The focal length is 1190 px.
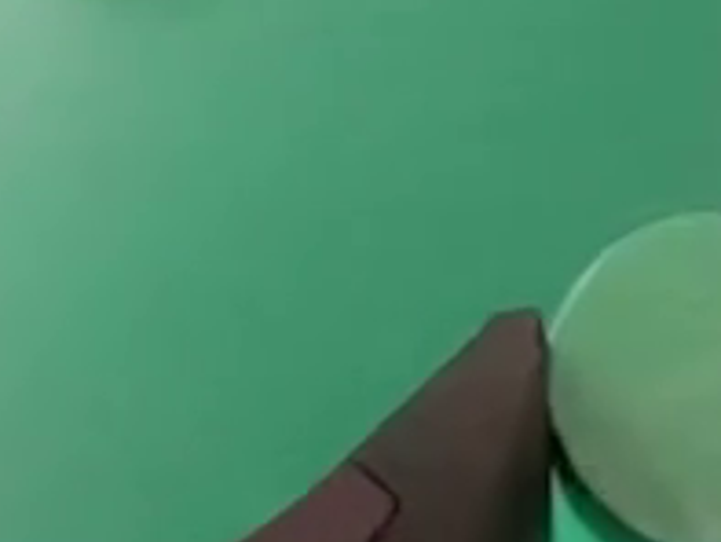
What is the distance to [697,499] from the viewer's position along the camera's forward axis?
0.296 ft

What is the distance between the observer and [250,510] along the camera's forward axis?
6.55 inches

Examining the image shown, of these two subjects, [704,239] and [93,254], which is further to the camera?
[93,254]

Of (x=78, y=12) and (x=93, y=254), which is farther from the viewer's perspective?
(x=78, y=12)

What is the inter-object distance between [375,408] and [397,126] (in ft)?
0.15

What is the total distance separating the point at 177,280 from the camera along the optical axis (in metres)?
0.18

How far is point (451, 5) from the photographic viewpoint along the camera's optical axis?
194mm

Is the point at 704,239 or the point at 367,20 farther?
the point at 367,20

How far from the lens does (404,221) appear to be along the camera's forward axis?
179mm

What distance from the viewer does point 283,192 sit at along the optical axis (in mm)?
186

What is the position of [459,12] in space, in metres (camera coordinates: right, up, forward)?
(0.016, 0.042, 0.193)

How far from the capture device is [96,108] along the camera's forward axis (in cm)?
19.9

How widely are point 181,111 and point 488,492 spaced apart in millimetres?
133

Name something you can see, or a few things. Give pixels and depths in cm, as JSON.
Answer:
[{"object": "green cylinder", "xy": [708, 397], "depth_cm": 9.3}]

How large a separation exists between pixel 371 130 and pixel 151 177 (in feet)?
0.11

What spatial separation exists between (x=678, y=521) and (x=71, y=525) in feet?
0.34

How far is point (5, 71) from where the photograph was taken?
0.673ft

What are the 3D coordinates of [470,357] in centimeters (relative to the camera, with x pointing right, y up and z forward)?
(0.9, -0.7, 9.6)
